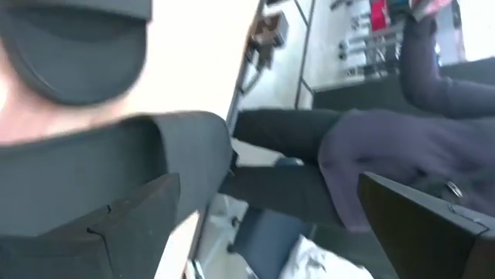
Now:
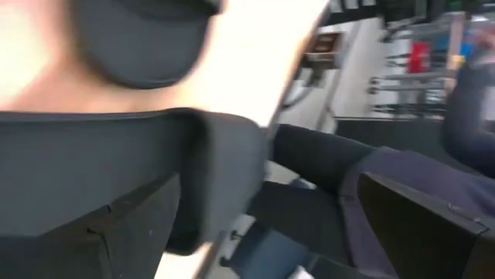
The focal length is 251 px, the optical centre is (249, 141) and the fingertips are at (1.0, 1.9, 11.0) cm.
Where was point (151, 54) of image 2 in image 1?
[93, 72]
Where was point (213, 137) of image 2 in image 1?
[165, 138]
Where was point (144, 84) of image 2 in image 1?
[93, 101]
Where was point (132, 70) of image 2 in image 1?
[78, 91]
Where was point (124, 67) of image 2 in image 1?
[70, 89]
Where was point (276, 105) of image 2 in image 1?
[234, 91]
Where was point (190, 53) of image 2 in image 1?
[131, 63]
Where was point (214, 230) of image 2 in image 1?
[184, 211]
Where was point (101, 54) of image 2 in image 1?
[46, 82]
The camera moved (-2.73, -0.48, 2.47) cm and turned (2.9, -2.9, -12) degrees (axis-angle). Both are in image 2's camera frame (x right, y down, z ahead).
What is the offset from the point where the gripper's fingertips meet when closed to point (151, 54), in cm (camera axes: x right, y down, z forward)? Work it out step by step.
Match in image 1: (93, 72)
Lens distortion: small
With the camera's turn undone = (93, 72) rotated by (-2.9, 2.9, 12) degrees = (128, 59)
Disparity in x = 128 - 151 = -23 px
Pixels from centre = 128 - 249 = -121 px
Depth = (focal length × move right - pixels from centre × move ahead) / disparity = (251 × (-2.73) - (-121) × 2.47) / (-23) = (-685.23 - (-298.87)) / (-23) = -386.36 / (-23) = 16.8 cm
Right of the camera = (x - centre x) × depth / focal length = (151 - 249) × 16.8 / 251 = -6.6 cm
Down from the camera = (y - centre y) × depth / focal length = (54 - 141) × 16.8 / 251 = -5.8 cm
Offset = (right, down, depth) - fingertips = (-6.6, -5.8, 16.8) - (1.0, 1.9, 11.0) = (-7.6, -7.7, 5.8) cm
Between the fingers? no
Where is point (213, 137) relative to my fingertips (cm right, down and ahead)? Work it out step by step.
Match in image 1: (165, 138)
Lens distortion: small
With the camera's turn undone = (165, 138) rotated by (-2.9, 2.9, 12) degrees = (180, 135)
Disparity in x = 180 - 213 = -33 px
Pixels from centre = 180 - 249 = -69 px
Depth = (focal length × move right - pixels from centre × move ahead) / disparity = (251 × (-2.73) - (-69) × 2.47) / (-33) = (-685.23 - (-170.43)) / (-33) = -514.8 / (-33) = 15.6 cm
Right of the camera = (x - centre x) × depth / focal length = (213 - 249) × 15.6 / 251 = -2.2 cm
Down from the camera = (y - centre y) × depth / focal length = (137 - 141) × 15.6 / 251 = -0.2 cm
Offset = (right, down, depth) - fingertips = (-2.2, -0.2, 15.6) - (1.0, 1.9, 11.0) = (-3.2, -2.1, 4.6) cm
Between the fingers? no
